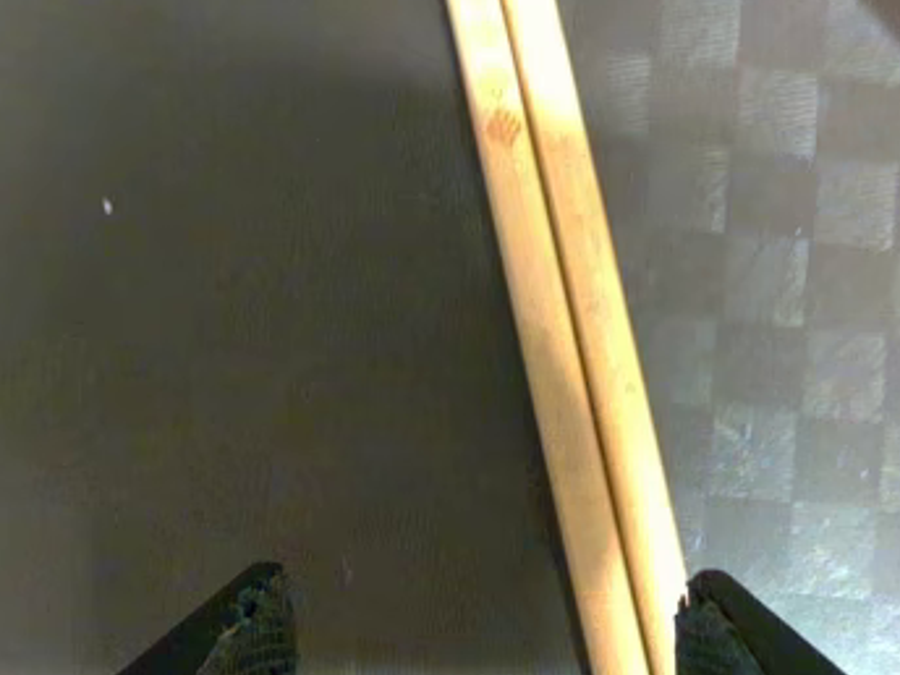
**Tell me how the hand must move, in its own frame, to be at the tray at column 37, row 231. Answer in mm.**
Left 66mm; up 27mm; forward 47mm.

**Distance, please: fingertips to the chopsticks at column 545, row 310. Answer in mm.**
44mm.

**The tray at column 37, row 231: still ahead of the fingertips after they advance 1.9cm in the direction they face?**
Yes.

